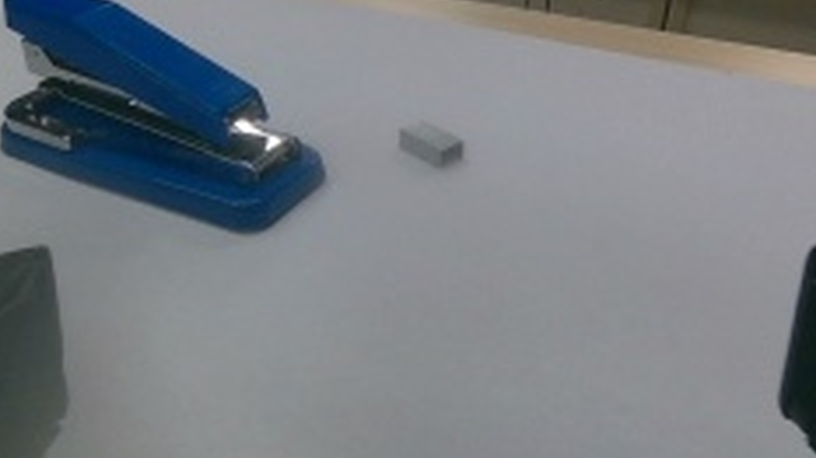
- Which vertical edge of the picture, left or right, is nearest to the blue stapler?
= left
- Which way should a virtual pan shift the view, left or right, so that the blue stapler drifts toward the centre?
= left
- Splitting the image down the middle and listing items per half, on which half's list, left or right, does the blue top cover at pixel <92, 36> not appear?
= right
